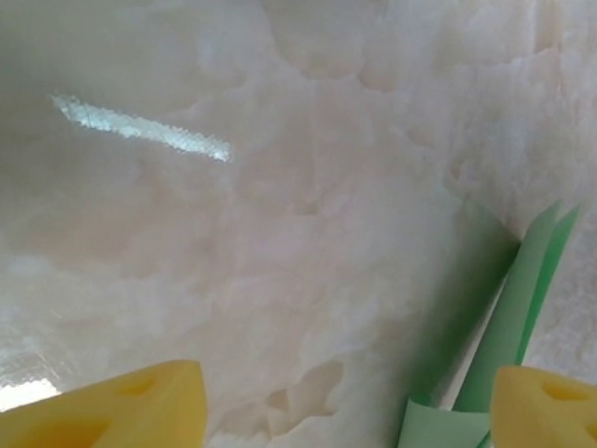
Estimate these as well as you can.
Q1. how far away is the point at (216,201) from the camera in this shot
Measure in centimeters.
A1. 14.4 centimeters

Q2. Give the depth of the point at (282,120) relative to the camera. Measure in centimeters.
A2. 14.9 centimeters

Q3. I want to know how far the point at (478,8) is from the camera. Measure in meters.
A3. 0.196 meters

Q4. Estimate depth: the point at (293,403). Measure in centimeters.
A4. 20.0 centimeters

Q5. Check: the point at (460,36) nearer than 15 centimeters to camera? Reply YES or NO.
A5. NO

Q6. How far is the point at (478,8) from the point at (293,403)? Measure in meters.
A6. 0.162 meters

